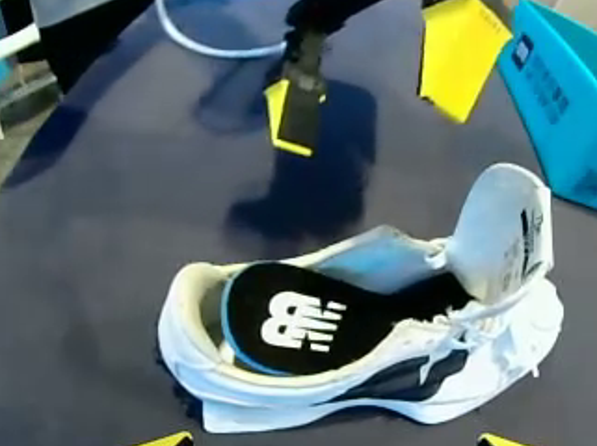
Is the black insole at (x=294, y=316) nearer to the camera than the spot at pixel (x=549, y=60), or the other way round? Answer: the black insole at (x=294, y=316)
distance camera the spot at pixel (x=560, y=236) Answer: 365mm
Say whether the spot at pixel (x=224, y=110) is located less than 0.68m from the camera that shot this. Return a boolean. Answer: true
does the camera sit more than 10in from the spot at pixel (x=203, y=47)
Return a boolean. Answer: true
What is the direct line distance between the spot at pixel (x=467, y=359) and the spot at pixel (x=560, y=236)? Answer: 246mm
